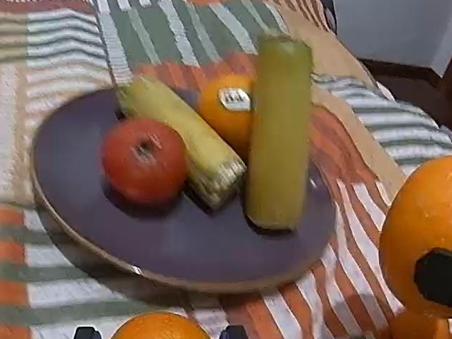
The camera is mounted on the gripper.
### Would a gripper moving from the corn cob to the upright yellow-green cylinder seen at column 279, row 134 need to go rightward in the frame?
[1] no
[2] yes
2

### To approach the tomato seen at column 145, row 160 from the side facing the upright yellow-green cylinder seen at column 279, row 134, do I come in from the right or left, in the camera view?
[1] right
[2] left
1

